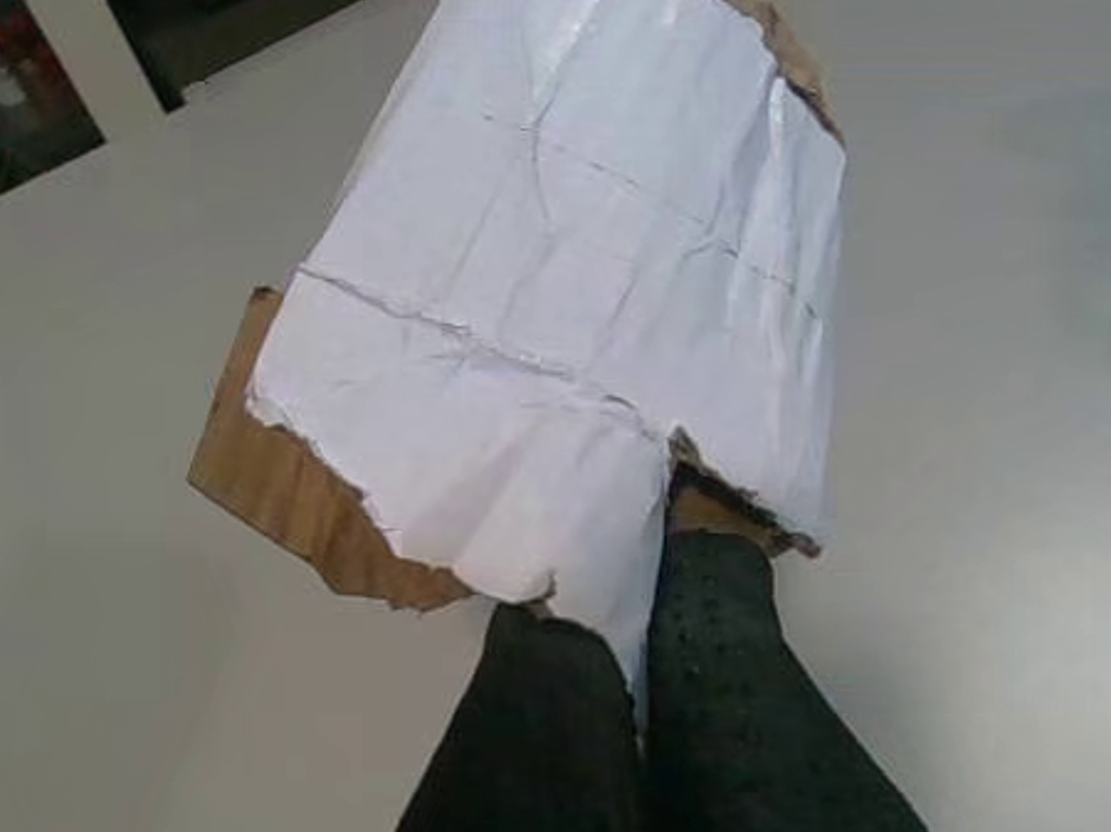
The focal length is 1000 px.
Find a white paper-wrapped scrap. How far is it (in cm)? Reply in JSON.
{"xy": [574, 262], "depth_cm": 10.2}
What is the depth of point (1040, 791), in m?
0.20
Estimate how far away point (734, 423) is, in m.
0.10
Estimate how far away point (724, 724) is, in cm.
6.9
